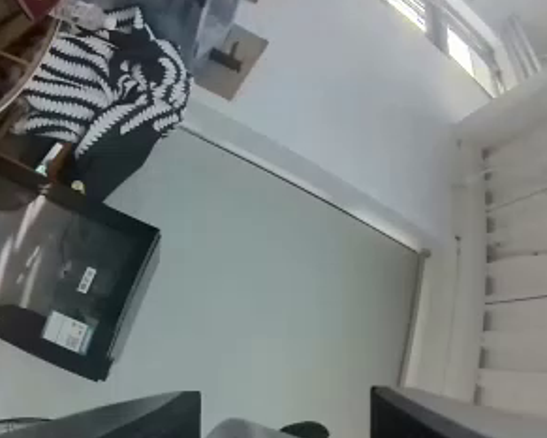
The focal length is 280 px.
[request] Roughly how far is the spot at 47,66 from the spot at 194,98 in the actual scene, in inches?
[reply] Approx. 26.8 inches
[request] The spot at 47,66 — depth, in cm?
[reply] Approx. 77.0 centimetres
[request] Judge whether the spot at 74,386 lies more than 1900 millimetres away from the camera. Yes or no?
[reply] No
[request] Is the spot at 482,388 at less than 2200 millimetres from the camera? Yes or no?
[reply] Yes
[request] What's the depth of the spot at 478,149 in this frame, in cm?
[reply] Approx. 210.3 centimetres
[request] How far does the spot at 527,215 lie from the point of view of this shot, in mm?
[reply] Approx. 1512 millimetres
